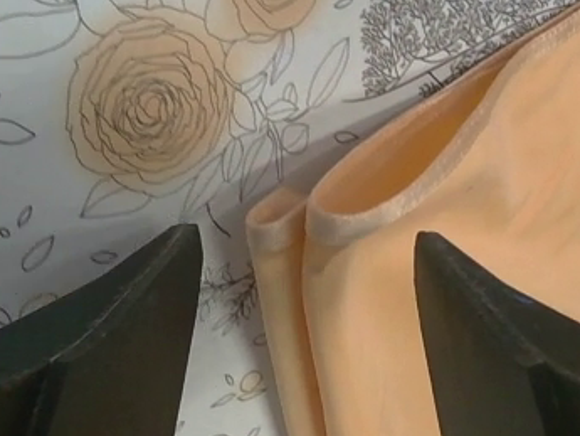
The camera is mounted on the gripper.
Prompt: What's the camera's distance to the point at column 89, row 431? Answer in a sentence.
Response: The range from the camera to the point at column 89, row 431 is 3.2 inches.

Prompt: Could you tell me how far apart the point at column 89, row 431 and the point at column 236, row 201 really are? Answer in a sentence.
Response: The point at column 236, row 201 lies at a distance from the point at column 89, row 431 of about 3.6 inches.

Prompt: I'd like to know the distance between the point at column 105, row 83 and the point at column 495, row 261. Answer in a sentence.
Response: The estimated distance from the point at column 495, row 261 to the point at column 105, row 83 is 6.7 inches.

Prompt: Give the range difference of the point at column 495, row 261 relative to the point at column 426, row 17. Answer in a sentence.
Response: The front-to-back separation from the point at column 426, row 17 back to the point at column 495, row 261 is 2.7 inches.

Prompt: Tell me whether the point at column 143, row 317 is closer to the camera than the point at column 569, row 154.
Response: yes

